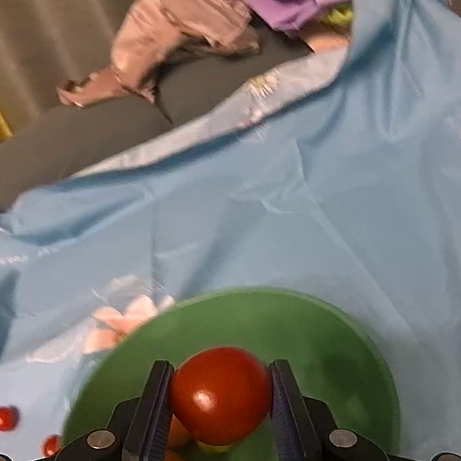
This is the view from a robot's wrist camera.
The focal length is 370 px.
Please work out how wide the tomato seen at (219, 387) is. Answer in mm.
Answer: approx. 30 mm
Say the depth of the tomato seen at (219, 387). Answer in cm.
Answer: approx. 10.1 cm
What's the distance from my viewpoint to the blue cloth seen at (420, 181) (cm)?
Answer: approx. 40.0 cm
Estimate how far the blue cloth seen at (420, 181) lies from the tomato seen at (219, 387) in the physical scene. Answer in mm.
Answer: approx. 416 mm
